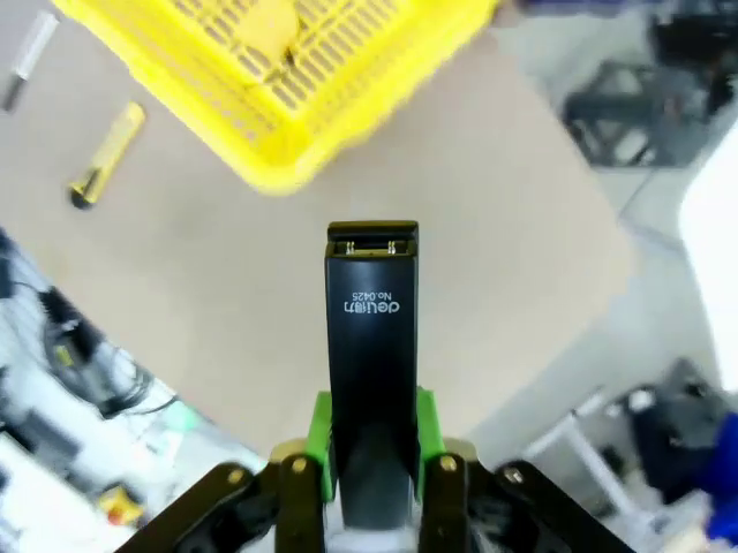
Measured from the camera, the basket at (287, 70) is 39.2 centimetres away.
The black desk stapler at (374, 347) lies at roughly 11.7 centimetres from the camera.
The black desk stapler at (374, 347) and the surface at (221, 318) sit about 41.4 centimetres from each other.
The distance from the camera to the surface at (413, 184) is 45.7 centimetres.
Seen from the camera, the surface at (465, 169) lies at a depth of 45.7 centimetres.
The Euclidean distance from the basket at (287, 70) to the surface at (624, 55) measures 159.4 centimetres.
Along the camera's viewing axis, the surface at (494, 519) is 9.3 centimetres out.
